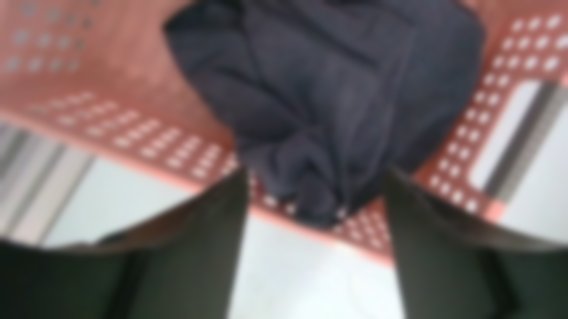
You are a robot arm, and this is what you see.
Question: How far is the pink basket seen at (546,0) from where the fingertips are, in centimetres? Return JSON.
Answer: {"estimate_cm": 19.9}

